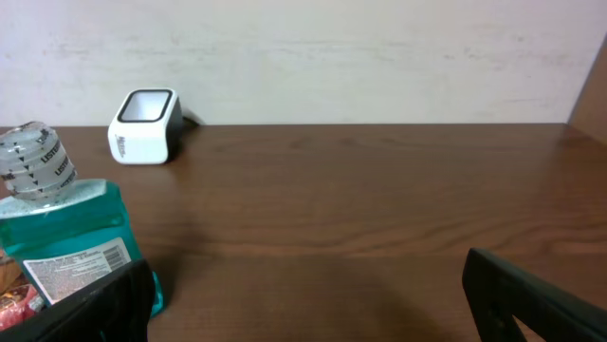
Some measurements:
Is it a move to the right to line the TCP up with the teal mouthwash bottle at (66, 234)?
Nope.

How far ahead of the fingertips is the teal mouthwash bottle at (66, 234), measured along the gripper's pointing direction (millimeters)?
80 mm.

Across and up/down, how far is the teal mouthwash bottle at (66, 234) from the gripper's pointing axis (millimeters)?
Left 143 mm, down 42 mm.

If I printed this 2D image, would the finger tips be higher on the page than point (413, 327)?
Yep.

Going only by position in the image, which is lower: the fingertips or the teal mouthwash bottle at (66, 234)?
The fingertips.

